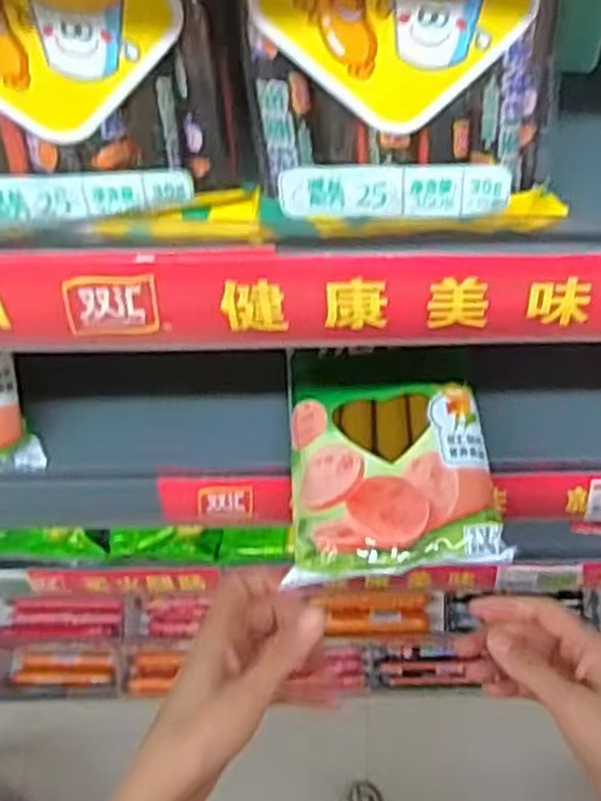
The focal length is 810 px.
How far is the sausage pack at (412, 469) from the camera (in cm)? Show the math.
Opposite edges: (395, 351), (395, 576)
Actual size ≈ 13.4 cm
Size in the image = 576 − 351 = 225 px
Depth = focal length × actual size ÷ size in the image = 810 × 13.4 ÷ 225 = 48.2 cm
